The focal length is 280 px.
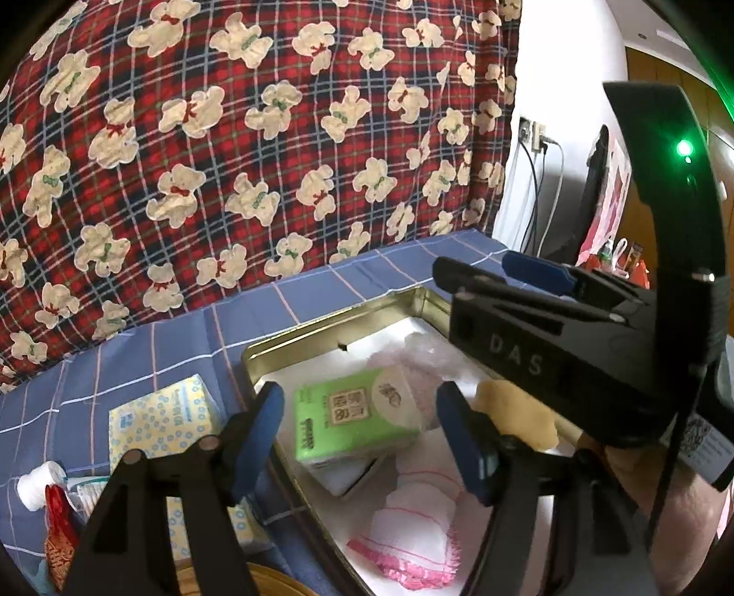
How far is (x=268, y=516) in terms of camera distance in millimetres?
142

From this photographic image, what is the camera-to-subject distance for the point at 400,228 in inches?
19.16

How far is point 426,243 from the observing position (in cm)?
51.4

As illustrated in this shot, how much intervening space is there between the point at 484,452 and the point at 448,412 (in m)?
0.029

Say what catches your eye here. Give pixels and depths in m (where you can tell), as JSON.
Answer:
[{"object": "green tissue pack", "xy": [353, 419]}, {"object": "blue checked bed sheet", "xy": [150, 348], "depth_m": 0.258}, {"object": "open box", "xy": [339, 321], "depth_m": 0.262}, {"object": "yellow sponge", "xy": [519, 414], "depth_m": 0.169}, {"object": "yellow dotted tissue pack", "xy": [164, 414], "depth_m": 0.144}]

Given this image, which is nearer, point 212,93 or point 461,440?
point 461,440

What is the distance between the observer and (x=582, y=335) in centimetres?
6.5

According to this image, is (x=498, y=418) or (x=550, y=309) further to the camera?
(x=498, y=418)

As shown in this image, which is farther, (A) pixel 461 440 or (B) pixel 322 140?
(B) pixel 322 140

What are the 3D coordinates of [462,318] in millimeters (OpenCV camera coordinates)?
(33, 7, 94)

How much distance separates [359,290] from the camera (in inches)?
14.94

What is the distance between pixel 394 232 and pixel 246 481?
0.462 metres

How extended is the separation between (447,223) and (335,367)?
420 mm

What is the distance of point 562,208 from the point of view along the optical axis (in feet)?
2.661

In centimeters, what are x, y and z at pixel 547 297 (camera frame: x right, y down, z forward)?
(6.7, -0.1, 8.9)

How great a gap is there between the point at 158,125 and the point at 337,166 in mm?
244

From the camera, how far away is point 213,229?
302 mm

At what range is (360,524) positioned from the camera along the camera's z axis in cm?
14.1
